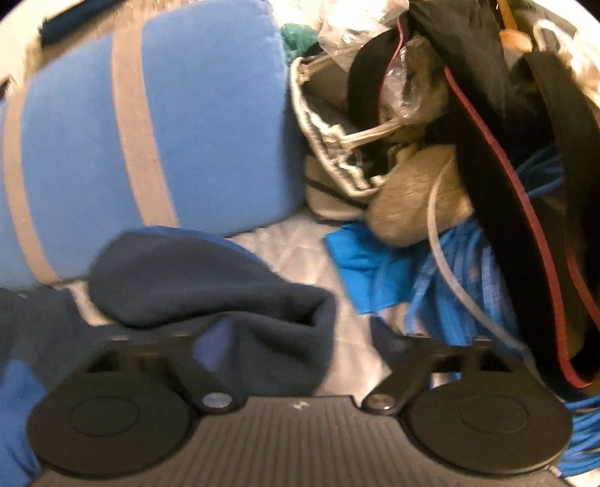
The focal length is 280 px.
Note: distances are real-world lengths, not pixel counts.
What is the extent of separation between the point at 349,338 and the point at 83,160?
0.35 m

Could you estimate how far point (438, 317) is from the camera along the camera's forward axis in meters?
0.20

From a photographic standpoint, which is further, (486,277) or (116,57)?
(116,57)

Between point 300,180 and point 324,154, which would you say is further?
point 300,180

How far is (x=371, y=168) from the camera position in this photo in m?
0.28

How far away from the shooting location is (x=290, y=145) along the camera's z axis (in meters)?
0.30

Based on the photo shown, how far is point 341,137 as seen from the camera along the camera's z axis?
260 millimetres

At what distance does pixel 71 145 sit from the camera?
0.23 meters

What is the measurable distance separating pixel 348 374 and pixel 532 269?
151mm

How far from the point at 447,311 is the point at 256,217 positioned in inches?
9.23

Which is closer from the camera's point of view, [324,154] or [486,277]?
[486,277]

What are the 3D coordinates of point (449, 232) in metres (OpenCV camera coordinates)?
(0.127, -0.019, 0.210)

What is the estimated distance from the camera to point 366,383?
0.602 ft

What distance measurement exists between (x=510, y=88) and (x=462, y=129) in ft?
0.27

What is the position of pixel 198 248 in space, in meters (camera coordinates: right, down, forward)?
(-0.076, -0.005, 0.203)

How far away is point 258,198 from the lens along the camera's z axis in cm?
32.2

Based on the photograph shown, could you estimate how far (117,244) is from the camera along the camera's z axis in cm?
23.9

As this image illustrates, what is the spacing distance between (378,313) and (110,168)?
0.32m

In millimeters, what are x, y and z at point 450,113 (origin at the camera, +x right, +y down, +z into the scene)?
(132, -124, 195)

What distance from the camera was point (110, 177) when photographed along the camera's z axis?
10.36 inches

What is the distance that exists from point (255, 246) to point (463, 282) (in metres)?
0.22
